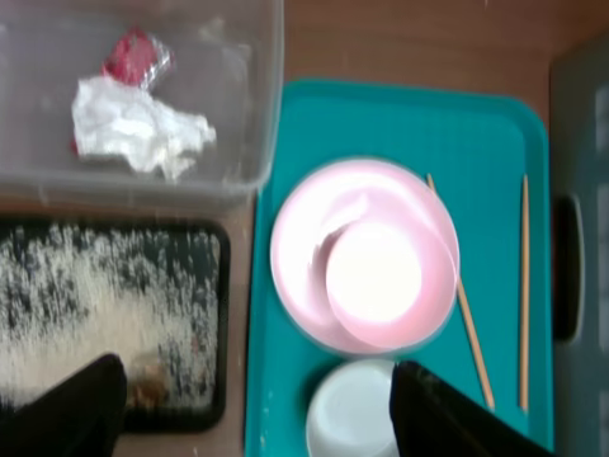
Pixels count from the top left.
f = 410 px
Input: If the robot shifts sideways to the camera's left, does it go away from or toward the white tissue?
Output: toward
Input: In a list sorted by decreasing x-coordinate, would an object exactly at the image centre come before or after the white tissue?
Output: before
